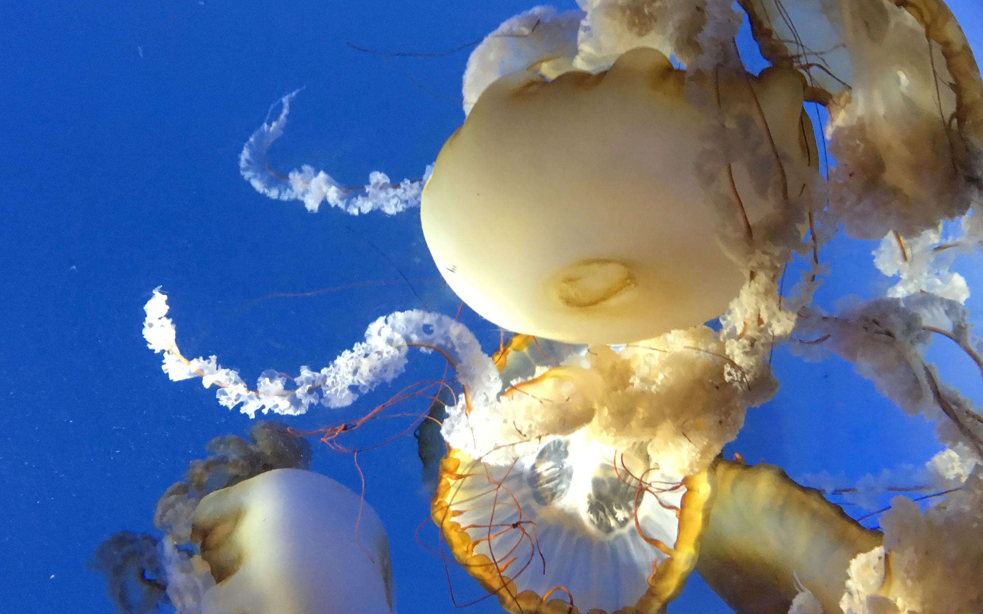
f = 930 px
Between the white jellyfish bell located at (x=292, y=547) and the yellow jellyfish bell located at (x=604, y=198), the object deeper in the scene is the white jellyfish bell.
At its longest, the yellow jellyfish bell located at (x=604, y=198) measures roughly 9.8 inches.
